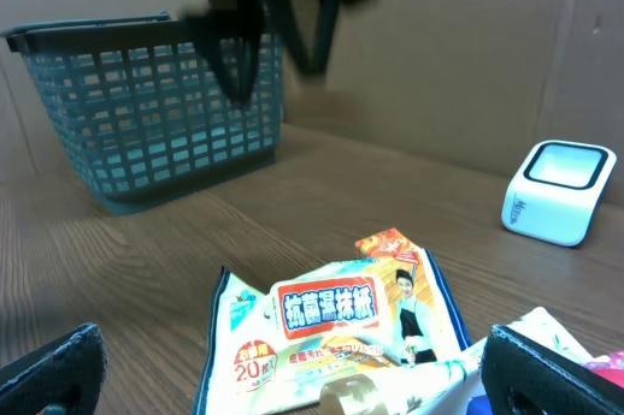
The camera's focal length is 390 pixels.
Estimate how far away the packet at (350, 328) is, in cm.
32.0
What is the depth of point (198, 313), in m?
0.391
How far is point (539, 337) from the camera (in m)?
0.290
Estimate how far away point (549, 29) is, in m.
0.532
